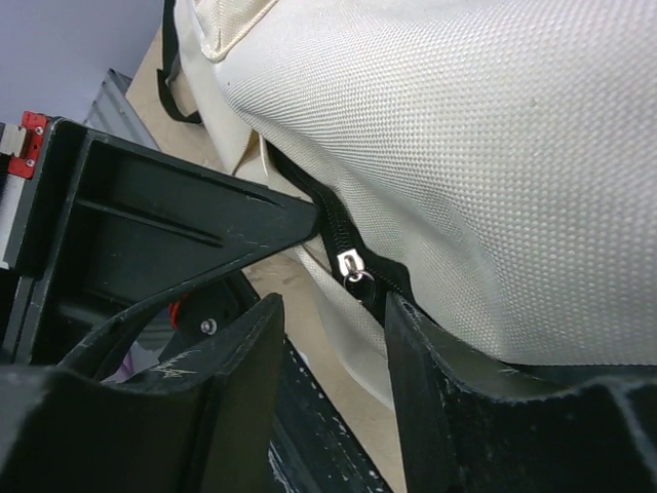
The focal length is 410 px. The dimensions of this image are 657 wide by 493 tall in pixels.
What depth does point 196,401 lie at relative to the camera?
6.0cm

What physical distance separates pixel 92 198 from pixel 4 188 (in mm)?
23

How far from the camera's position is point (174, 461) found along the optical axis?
0.058 meters

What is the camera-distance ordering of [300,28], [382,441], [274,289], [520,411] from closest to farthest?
[520,411] < [300,28] < [382,441] < [274,289]

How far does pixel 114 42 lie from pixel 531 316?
563mm

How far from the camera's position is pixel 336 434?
10.43 inches

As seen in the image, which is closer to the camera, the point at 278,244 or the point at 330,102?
the point at 330,102

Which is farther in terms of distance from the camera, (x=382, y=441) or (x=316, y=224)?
(x=382, y=441)

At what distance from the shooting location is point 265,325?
0.113 meters

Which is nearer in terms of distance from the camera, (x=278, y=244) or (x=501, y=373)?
(x=501, y=373)

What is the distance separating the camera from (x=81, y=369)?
0.465ft

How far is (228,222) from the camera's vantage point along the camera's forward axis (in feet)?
0.468

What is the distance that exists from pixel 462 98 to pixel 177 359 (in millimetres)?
87

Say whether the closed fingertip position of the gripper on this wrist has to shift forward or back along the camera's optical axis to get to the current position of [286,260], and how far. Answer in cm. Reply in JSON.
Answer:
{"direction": "forward", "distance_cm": 16.0}

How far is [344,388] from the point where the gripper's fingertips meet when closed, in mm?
139

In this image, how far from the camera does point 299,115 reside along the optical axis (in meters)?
0.129

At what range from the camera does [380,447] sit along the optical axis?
0.249 meters

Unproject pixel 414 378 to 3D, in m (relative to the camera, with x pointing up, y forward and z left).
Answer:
(-0.030, 0.096, -0.018)

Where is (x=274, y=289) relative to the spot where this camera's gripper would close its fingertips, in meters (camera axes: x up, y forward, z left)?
(-0.010, 0.164, 0.047)

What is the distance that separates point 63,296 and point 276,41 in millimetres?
114

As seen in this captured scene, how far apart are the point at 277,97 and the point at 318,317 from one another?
180 mm

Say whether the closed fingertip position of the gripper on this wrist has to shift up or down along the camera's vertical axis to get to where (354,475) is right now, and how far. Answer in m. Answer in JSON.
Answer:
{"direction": "down", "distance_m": 0.123}

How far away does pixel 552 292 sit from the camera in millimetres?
89

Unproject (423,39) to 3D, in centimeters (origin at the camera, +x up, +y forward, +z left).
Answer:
(5.4, 10.2, -2.2)

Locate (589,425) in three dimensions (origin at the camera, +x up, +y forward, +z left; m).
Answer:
(-0.015, 0.035, -0.022)

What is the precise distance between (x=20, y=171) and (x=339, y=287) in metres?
0.106

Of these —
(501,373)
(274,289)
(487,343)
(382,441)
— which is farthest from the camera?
(274,289)
